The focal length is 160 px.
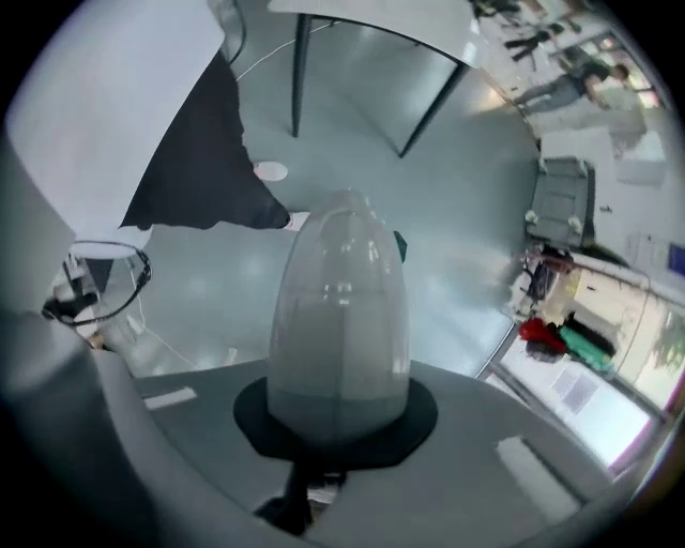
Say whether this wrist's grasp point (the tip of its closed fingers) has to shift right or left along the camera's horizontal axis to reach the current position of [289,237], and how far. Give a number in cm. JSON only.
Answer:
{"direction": "left", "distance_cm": 32.3}

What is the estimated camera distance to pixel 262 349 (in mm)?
1173

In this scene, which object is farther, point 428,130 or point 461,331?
point 461,331

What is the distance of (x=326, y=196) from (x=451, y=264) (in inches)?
41.96

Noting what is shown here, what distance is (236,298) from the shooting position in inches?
40.66

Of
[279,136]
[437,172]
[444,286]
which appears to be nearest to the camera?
[279,136]

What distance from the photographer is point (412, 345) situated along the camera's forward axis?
1.334 metres

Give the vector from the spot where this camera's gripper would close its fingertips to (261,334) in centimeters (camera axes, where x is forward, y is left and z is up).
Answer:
(102.7, 62.2, -45.1)

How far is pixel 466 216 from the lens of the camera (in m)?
1.052

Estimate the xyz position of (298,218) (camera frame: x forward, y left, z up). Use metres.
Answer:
(0.878, 0.253, 0.289)

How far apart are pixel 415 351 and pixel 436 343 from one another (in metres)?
0.227

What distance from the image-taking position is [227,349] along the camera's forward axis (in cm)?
114.6

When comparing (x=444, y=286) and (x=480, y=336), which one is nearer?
(x=444, y=286)

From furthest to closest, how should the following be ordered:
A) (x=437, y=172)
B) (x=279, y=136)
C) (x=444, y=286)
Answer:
(x=444, y=286), (x=437, y=172), (x=279, y=136)

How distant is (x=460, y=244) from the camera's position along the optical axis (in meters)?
1.112

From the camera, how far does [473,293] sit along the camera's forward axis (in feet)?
4.163

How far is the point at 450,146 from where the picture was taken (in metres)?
0.884

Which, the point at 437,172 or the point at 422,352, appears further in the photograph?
the point at 422,352

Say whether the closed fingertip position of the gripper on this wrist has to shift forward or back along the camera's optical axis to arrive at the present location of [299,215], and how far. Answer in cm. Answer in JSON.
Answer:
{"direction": "forward", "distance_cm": 77.6}

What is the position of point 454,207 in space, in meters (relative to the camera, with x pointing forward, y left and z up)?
(1.021, -0.830, 0.466)

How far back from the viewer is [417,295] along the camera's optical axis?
1190 mm

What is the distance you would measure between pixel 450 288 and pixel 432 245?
0.433 m

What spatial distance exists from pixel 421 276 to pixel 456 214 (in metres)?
0.549

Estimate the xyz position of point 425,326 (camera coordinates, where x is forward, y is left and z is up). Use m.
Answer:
(1.292, -0.729, -0.505)

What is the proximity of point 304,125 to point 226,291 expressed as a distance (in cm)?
121.6

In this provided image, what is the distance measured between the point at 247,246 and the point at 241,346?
844mm

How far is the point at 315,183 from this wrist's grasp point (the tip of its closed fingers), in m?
0.978
